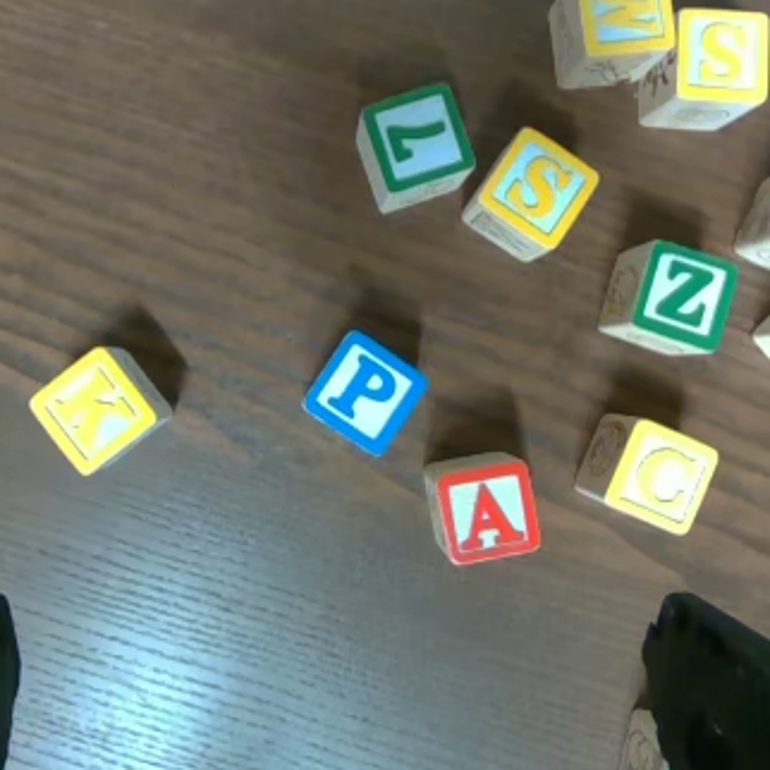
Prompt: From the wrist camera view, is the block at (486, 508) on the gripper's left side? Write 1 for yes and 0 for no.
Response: 0

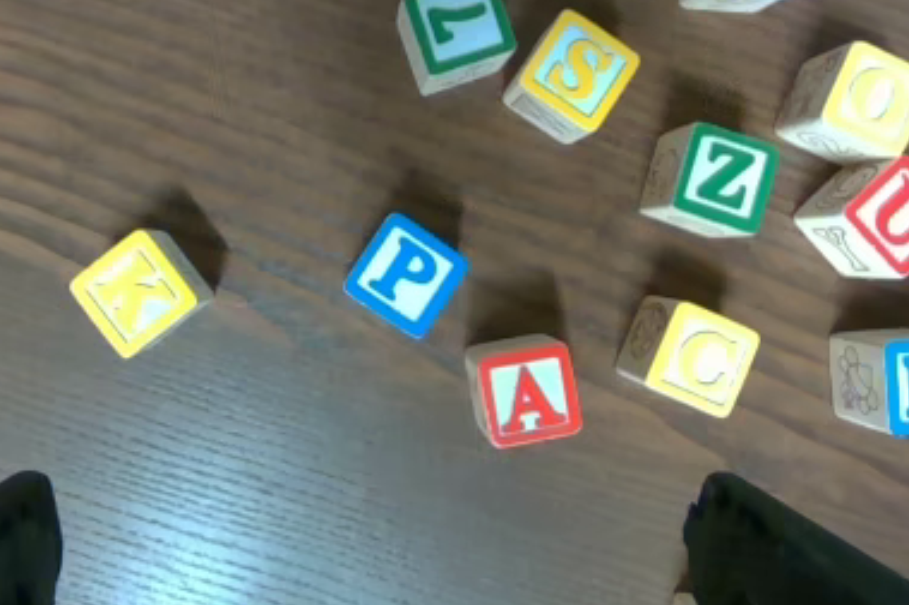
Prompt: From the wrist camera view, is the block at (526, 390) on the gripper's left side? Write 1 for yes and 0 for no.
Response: 0

